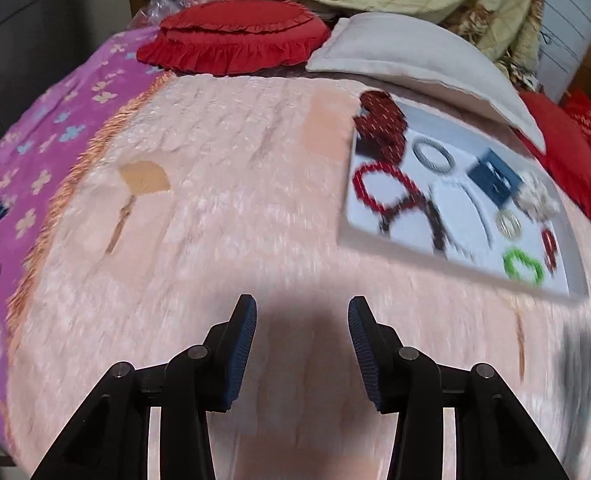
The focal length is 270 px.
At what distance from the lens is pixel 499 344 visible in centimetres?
16.9

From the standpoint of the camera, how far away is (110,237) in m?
0.19

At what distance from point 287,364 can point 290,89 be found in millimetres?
319

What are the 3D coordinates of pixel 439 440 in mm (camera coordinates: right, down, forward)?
(33, 47, 42)

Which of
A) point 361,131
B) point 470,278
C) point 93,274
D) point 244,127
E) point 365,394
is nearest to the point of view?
point 365,394

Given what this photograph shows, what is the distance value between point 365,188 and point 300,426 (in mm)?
202

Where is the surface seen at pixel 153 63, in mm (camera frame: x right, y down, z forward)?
(-266, -328, 362)

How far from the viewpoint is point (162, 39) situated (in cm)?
34.5

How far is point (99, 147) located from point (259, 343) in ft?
0.96

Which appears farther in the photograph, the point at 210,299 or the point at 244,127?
the point at 244,127

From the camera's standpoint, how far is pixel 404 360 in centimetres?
7.2

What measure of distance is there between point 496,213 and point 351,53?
0.973ft

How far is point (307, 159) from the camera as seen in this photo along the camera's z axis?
0.815 feet

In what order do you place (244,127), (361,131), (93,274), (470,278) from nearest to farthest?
1. (93,274)
2. (470,278)
3. (361,131)
4. (244,127)

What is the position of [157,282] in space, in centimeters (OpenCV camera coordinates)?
(-10.1, 3.1, 17.5)

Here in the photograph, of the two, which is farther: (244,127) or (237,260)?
(244,127)

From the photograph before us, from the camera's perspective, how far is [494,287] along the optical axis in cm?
19.3

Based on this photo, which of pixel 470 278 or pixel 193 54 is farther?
pixel 193 54

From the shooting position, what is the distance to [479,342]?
0.558ft

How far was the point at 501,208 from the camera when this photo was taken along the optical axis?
0.810 feet

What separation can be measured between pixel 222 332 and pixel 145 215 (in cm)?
16.2

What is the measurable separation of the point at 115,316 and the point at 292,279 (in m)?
0.14

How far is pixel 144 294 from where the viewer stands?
6.66 inches
